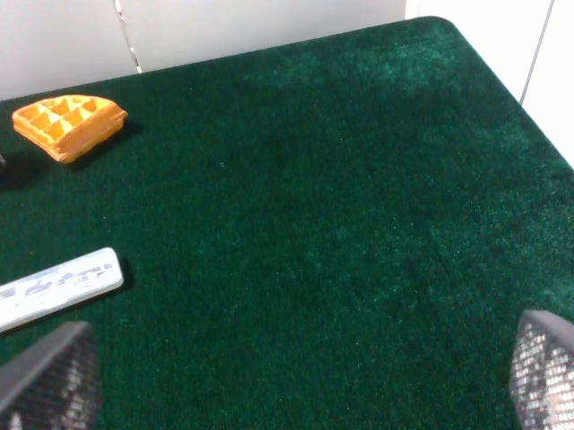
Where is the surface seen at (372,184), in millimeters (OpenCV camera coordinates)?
(82, -32, 502)

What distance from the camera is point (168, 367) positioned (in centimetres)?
40.3

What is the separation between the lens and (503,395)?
36.7 cm

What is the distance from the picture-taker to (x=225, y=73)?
2.091 ft

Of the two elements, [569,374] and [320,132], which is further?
[320,132]

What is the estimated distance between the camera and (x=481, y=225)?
0.46 meters

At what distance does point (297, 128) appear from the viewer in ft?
1.84

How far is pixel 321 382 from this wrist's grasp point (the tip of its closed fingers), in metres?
0.28

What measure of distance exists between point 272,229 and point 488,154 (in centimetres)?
21.8

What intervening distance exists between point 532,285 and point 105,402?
1.081 ft

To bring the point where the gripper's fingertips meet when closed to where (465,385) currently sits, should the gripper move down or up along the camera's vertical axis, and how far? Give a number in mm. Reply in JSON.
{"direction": "down", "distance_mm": 84}

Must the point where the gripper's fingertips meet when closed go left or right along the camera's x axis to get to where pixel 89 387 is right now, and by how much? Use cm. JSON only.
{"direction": "left", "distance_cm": 4.6}

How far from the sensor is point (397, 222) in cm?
47.0

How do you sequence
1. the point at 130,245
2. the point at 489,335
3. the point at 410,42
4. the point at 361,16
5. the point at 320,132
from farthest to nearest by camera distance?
the point at 361,16, the point at 410,42, the point at 320,132, the point at 130,245, the point at 489,335

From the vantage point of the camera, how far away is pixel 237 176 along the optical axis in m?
0.52

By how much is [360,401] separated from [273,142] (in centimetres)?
27.8

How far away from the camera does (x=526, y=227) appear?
1.492ft

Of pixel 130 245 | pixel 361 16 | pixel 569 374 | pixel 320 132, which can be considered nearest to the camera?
pixel 569 374

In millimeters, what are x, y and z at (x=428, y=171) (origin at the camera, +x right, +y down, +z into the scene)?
(134, -44, 506)

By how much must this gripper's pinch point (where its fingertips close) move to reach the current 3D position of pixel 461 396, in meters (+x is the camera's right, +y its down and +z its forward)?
(0.115, 0.090, 0.249)

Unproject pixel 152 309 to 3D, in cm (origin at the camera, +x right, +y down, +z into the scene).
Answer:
(-10.7, 7.3, 43.6)

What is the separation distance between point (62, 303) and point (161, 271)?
8.0 cm

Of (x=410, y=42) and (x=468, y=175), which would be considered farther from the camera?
(x=410, y=42)

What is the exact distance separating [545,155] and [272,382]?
32.9 cm

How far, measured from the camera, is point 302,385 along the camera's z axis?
15.12 inches

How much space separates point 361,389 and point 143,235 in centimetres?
23.5

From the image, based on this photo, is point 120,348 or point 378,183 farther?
point 378,183
